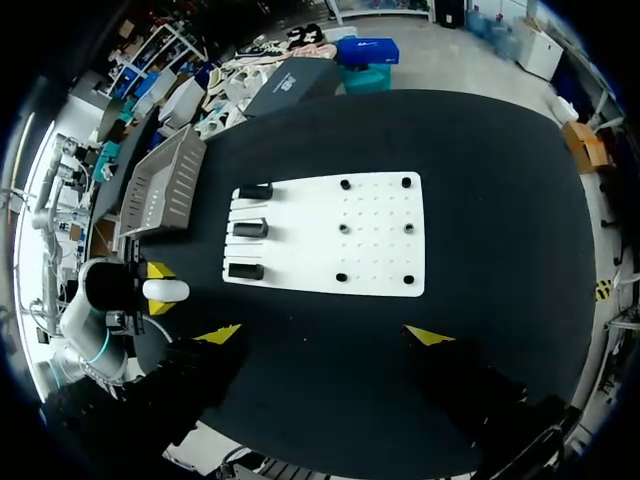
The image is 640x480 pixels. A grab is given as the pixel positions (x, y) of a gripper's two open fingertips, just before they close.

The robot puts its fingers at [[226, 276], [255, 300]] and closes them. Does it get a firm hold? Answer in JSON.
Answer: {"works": false, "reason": "slips"}

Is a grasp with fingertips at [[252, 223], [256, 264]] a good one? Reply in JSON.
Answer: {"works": false, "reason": "finger_hits_object"}

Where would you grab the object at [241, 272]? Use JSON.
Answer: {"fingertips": [[249, 285], [250, 257]]}

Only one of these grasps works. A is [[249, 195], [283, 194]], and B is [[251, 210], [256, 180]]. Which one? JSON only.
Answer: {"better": "B", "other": "finger_hits_object"}

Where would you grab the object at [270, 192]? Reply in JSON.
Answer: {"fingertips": [[257, 207], [262, 182]]}

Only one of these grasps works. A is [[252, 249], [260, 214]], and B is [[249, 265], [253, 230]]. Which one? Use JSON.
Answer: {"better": "A", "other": "finger_hits_object"}

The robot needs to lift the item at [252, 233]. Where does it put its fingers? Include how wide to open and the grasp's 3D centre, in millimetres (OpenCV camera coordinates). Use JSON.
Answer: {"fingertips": [[255, 245], [258, 217]], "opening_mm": 42, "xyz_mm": [-100, -29, 299]}

